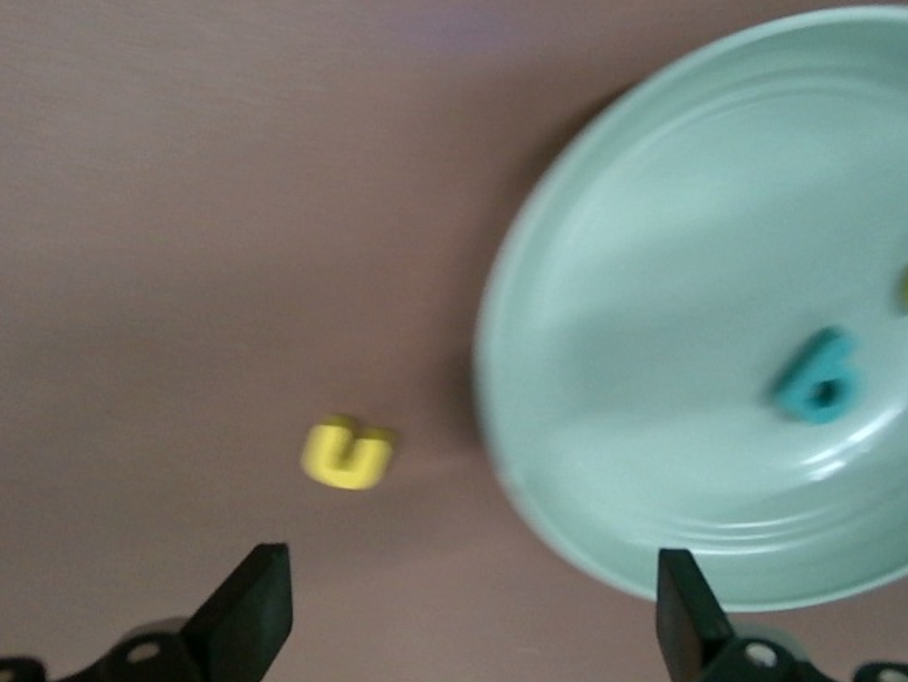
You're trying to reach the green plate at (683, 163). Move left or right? right
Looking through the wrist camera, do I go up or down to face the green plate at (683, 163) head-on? up
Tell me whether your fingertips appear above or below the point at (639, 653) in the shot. above
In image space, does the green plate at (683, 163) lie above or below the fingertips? above
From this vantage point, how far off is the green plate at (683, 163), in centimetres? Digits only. 19.2
